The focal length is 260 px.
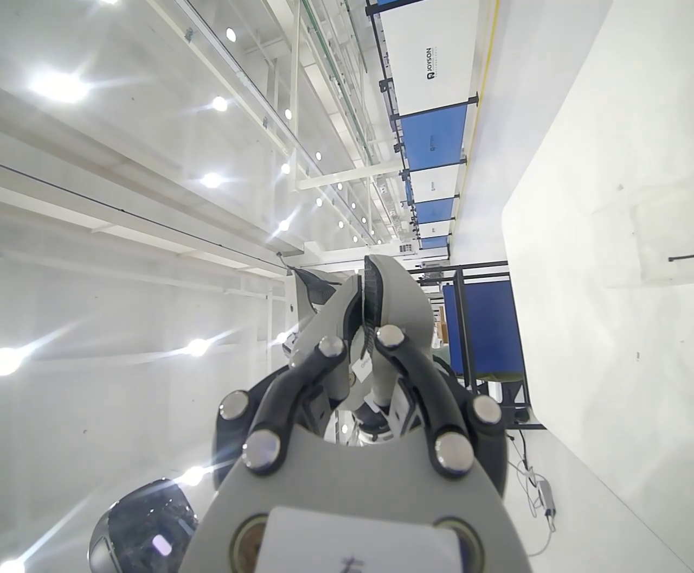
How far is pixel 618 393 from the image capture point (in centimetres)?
33.8

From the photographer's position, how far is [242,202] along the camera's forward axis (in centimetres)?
474.7

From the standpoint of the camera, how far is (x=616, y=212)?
316mm

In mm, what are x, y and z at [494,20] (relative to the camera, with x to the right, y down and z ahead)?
(1313, -2538, 2357)

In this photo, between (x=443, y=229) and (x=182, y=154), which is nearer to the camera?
(x=182, y=154)

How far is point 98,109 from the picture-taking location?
2.852 metres

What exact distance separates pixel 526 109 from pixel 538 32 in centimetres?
56.0

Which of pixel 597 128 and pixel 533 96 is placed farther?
pixel 533 96

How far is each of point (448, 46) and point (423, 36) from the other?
12.14 inches

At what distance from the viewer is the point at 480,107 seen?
346.3 centimetres

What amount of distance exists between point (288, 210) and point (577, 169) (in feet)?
19.062

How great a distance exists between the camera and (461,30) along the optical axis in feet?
8.232

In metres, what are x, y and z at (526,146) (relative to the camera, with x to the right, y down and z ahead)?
(1.453, -1.151, 2.213)

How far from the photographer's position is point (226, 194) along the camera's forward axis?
14.617ft

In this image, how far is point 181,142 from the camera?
3.744 m

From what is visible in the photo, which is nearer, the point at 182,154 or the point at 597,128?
the point at 597,128

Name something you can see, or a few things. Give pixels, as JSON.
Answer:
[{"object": "loose black tie", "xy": [672, 259]}]

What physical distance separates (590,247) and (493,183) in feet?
11.270
